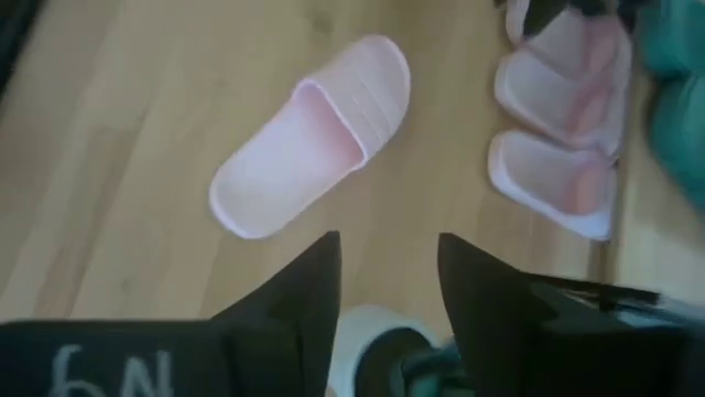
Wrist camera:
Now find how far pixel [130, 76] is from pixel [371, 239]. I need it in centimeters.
25.4 cm
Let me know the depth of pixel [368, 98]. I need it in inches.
12.8 in
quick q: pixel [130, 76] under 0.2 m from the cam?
no
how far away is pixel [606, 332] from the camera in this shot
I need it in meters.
0.052 m
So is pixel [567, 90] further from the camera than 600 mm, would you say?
no
